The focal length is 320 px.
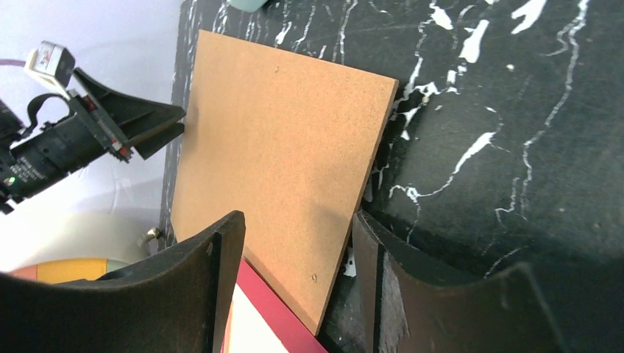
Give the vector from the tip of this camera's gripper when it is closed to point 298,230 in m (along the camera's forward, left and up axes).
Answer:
(0.049, 0.001, -0.014)

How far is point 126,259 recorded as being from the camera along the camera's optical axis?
503 mm

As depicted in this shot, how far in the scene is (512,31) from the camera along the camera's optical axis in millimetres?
103

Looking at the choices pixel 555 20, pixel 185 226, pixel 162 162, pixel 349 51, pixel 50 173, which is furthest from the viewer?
pixel 162 162

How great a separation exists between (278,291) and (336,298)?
5.8 cm

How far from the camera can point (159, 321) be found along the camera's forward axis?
2.50 inches

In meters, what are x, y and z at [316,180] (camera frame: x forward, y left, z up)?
(0.184, -0.002, 0.000)

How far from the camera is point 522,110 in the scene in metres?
0.099

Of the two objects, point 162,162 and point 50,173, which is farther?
point 162,162

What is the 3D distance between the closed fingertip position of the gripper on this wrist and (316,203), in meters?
0.036

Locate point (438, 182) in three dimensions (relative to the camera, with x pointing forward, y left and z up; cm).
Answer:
(12.3, -4.9, -0.1)

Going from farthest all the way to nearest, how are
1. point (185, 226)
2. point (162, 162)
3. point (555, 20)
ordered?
point (162, 162) > point (185, 226) > point (555, 20)

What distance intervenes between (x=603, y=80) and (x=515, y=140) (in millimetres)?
25

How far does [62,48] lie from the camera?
38.1 cm

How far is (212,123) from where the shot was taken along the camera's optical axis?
36.7cm

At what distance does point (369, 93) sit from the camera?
0.150 meters

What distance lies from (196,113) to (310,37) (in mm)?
278

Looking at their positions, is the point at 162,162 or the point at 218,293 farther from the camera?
the point at 162,162

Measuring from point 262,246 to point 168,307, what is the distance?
174 millimetres

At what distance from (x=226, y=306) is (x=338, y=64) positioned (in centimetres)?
13.0

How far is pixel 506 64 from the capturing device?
104 mm

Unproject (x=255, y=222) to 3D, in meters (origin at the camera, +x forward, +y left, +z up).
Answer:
(0.252, 0.045, -0.034)

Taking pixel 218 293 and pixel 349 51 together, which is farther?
pixel 349 51

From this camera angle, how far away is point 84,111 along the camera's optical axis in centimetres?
37.1

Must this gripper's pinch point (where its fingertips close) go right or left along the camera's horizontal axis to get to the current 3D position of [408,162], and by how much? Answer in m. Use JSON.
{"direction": "right", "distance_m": 0.049}

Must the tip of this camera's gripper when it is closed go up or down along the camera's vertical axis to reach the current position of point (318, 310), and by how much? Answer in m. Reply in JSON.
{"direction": "down", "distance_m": 0.054}

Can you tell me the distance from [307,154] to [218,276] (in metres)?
0.106
